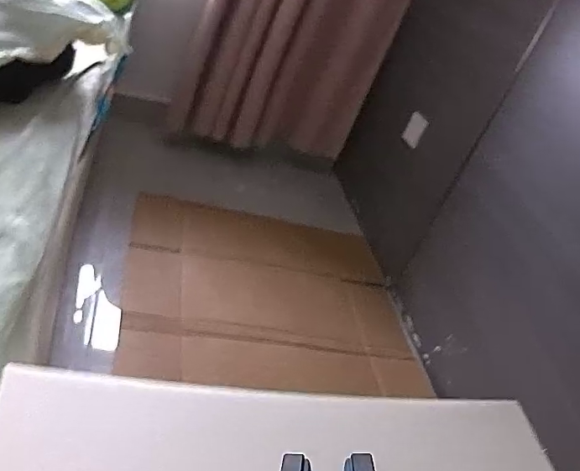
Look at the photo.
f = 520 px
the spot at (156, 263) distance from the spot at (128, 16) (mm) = 626
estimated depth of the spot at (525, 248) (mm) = 918
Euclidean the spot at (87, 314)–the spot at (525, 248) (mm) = 852
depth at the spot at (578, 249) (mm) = 795
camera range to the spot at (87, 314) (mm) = 945
